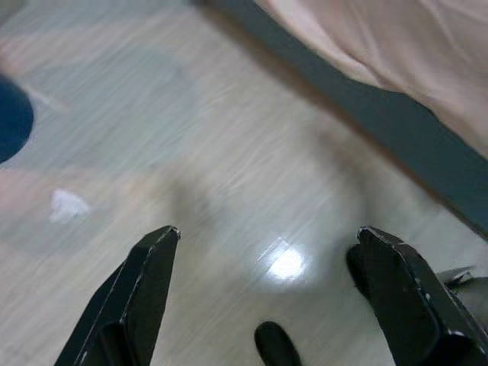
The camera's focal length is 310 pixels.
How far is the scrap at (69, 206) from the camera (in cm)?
70.6
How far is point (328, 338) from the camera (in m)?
0.607
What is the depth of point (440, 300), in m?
0.071
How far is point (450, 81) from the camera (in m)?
0.383
